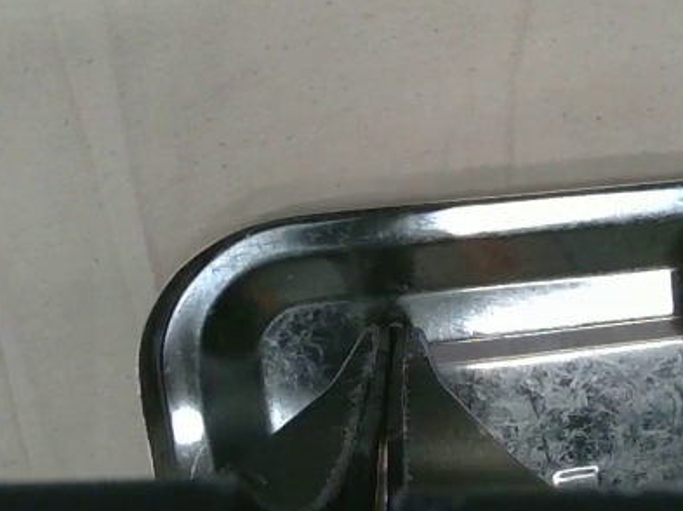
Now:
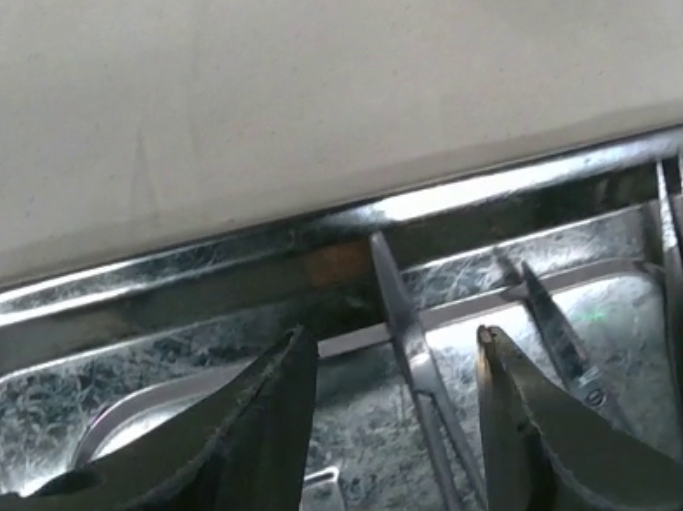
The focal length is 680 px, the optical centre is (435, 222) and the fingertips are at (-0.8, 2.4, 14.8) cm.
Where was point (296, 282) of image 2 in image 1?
[604, 256]
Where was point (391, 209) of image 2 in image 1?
out of view
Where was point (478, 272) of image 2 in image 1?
out of view
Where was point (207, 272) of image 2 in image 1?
[520, 231]
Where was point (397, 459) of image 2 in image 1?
[663, 467]
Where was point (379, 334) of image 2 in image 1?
[675, 328]
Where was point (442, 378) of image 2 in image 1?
out of view
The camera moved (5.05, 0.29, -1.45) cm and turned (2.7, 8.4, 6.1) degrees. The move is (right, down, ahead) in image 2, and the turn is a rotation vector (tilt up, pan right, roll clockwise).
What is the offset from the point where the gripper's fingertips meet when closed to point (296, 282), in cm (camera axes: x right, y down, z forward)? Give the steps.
Same point in image 1: (604, 256)
Lens distortion: small
Without the rotation = (604, 256) rotated by (-2.7, -8.4, -6.1) degrees = (506, 274)
Disparity in x = 506 - 296 = 210 px
Pixels from centre = 506 - 435 = 71 px
Depth = (focal length × move right - pixels from centre × move ahead) / disparity = (680 × 5.05 - 71 × (-1.45)) / 210 = (3434 - (-102.95)) / 210 = 3536.95 / 210 = 16.8 cm
Right of the camera = (x - centre x) × depth / focal length = (296 - 435) × 16.8 / 680 = -3.4 cm
Down from the camera = (y - centre y) × depth / focal length = (282 - 222) × 16.8 / 680 = 1.5 cm
Offset = (right, down, depth) - fingertips = (-3.4, 1.5, 16.8) - (-0.8, 2.4, 14.8) = (-2.6, -0.9, 2.0) cm
Would closing now pinch that exact spot? no
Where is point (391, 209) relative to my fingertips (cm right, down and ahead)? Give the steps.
Same point in image 1: out of view, so can't triangulate
Estimated depth ≈ 16.7 cm
Right of the camera = (x - centre x) × depth / focal length = (391 - 435) × 16.7 / 680 = -1.1 cm
Down from the camera = (y - centre y) × depth / focal length = (209 - 222) × 16.7 / 680 = -0.3 cm
Offset = (right, down, depth) - fingertips = (-1.1, -0.3, 16.7) - (-0.8, 2.4, 14.8) = (-0.3, -2.7, 1.9) cm
Would closing now pinch that exact spot? no
